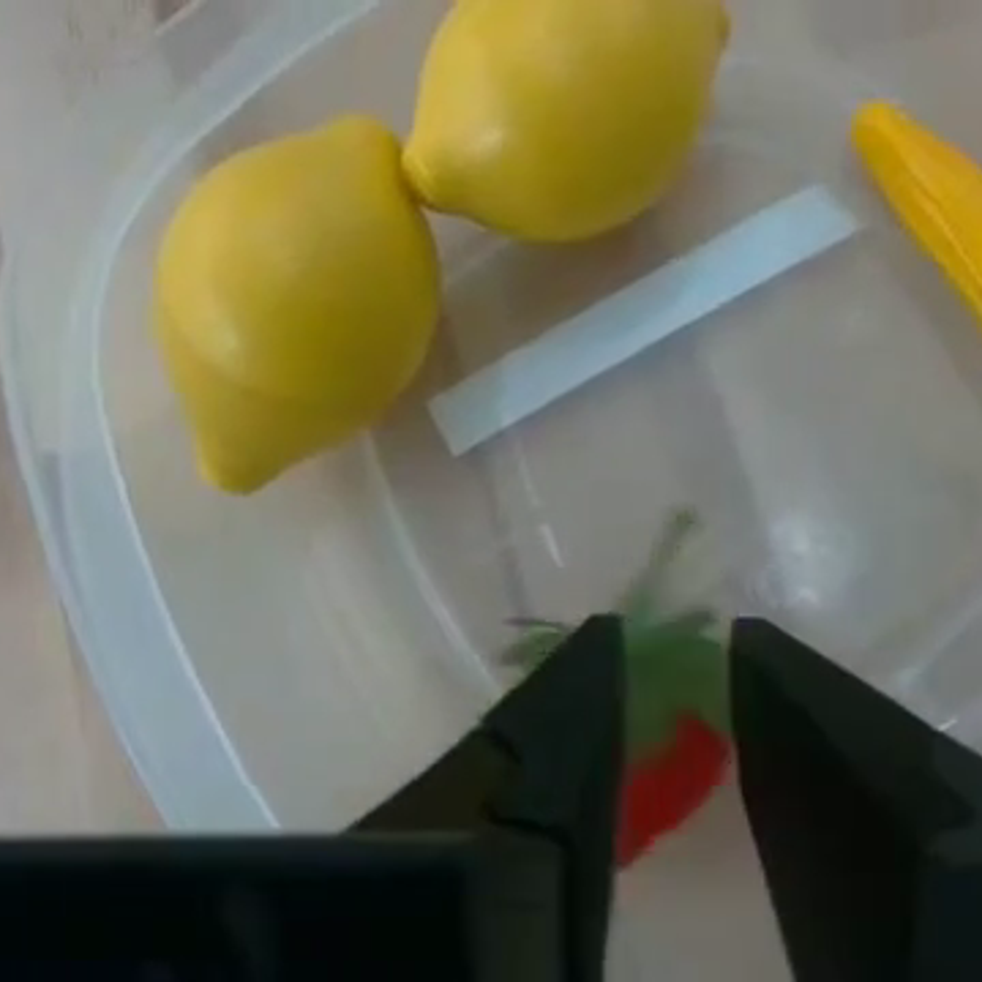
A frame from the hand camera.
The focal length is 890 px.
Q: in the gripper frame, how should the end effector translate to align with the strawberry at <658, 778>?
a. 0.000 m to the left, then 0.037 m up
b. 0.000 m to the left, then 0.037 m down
b.
